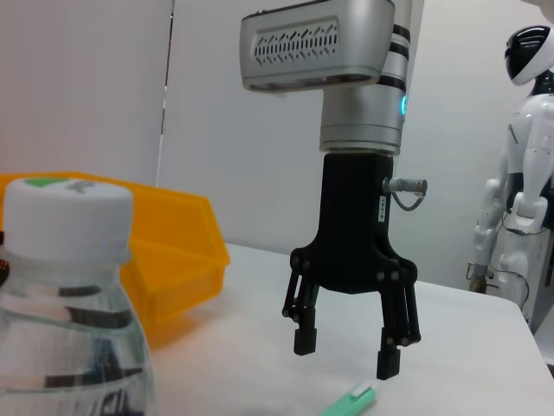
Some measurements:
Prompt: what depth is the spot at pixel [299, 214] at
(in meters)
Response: 0.861 meters

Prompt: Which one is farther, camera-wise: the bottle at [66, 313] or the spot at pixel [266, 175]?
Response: The spot at pixel [266, 175]

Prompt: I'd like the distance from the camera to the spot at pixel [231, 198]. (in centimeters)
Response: 88.8 centimeters

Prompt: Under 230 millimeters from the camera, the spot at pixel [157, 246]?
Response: Nope

